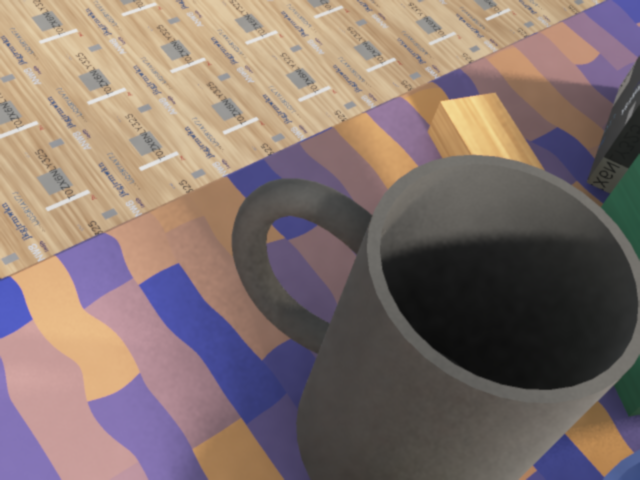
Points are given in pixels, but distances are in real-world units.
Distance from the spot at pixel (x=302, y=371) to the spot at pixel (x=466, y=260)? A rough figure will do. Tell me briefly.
About 3 inches, straight-line.
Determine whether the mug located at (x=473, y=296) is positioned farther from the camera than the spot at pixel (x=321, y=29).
no
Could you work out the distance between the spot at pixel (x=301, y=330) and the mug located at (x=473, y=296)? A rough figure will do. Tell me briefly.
Estimated: 2 inches.
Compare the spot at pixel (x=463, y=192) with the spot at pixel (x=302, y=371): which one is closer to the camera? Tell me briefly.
The spot at pixel (x=463, y=192), I think.
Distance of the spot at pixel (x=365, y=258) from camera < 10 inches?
yes
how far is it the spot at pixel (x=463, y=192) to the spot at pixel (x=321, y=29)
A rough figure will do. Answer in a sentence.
It's about 61 inches.
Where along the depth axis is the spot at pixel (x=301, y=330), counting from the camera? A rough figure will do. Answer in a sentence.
I'd estimate 10 inches.
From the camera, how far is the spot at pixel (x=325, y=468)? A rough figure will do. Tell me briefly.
Somewhere near 10 inches.
